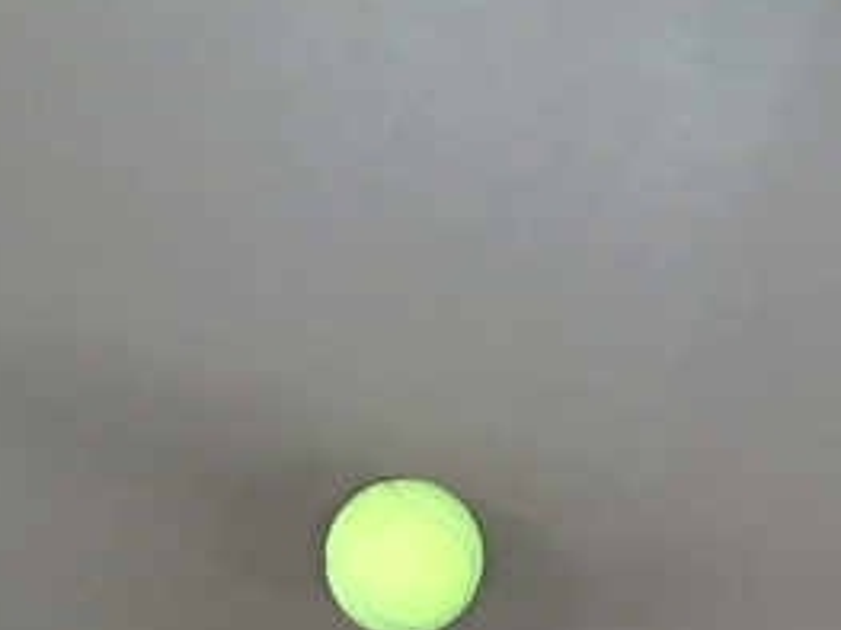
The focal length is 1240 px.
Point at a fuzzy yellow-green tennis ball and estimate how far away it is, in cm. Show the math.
Pixel: (404, 538)
Edge pixels: (327, 558), (481, 558)
Span in the image = 481 − 327 = 154 px
True span ≈ 6.0 cm
Distance from the camera = focal length × true span / span in the image = 1240 × 6.0 / 154 = 48.3 cm
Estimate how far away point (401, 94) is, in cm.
51.2
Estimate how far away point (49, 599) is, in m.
0.554
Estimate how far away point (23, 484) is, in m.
0.545
